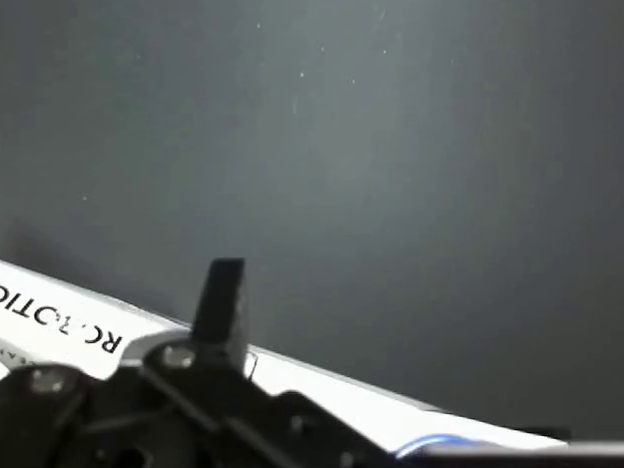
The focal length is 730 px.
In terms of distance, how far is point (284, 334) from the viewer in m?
0.83

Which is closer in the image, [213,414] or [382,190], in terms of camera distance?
[213,414]

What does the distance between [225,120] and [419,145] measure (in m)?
0.18

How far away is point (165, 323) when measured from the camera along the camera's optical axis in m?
0.85

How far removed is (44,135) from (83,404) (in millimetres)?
677

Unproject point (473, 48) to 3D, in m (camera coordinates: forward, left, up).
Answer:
(0.598, -0.133, 0.153)

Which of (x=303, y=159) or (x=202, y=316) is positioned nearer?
(x=202, y=316)

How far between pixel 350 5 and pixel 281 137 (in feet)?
0.47

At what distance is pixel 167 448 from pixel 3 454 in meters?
0.03

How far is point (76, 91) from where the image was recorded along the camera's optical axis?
0.69 metres

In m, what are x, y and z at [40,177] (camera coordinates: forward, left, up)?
(0.761, 0.283, 0.060)

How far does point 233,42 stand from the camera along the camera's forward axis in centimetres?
63.7

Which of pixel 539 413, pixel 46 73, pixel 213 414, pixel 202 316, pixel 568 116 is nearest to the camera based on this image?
pixel 213 414

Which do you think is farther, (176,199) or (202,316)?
(176,199)

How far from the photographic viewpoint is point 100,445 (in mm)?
111

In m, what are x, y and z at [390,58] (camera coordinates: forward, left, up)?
(0.617, -0.067, 0.150)

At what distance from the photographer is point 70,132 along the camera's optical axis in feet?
2.36

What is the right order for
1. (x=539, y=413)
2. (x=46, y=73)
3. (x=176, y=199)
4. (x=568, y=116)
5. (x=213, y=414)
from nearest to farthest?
(x=213, y=414), (x=568, y=116), (x=46, y=73), (x=176, y=199), (x=539, y=413)

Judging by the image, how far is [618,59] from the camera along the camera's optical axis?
1.898ft

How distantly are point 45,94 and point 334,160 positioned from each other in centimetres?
28.7

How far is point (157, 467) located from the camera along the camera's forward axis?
116mm

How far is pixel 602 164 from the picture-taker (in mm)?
631

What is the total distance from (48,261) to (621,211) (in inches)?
23.73
